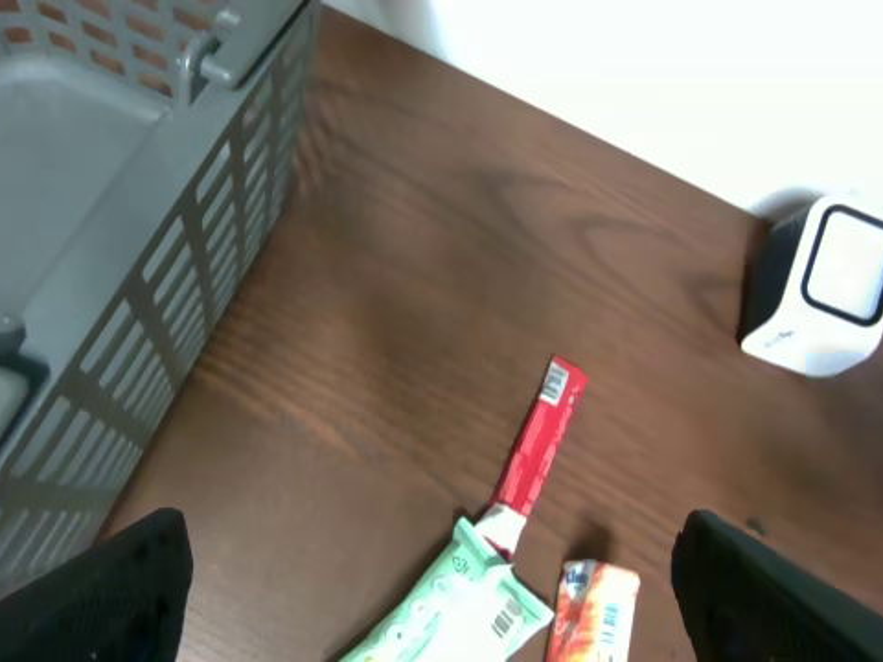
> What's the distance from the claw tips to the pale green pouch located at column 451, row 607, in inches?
I'd put it at 12.0 in.
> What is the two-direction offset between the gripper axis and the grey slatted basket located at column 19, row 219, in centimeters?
You'd move 27.3 cm left and 3.5 cm down.
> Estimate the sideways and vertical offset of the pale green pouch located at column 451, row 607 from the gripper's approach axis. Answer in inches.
Aligning the claw with the pale green pouch located at column 451, row 607 in the tool frame takes 0.6 in right and 9.5 in down.
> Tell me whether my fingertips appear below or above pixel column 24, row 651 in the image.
The fingertips appear above pixel column 24, row 651 in the image.
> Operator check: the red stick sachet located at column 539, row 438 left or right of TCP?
I'm going with right.
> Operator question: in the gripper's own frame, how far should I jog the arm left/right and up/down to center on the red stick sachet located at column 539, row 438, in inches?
The gripper should go 3.2 in right and 7.4 in down.
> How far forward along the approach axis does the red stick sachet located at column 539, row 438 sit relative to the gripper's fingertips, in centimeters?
28.4 cm along the approach axis.
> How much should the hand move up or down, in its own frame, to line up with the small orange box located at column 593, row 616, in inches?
The gripper's vertical error to the small orange box located at column 593, row 616, expressed in its own frame, is 9.5 in down.
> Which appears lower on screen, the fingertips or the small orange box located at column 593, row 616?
In the photo, the small orange box located at column 593, row 616 appears lower than the fingertips.
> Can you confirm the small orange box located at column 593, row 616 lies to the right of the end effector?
yes
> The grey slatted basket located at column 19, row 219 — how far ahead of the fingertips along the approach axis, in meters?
That'd be 0.318 m.
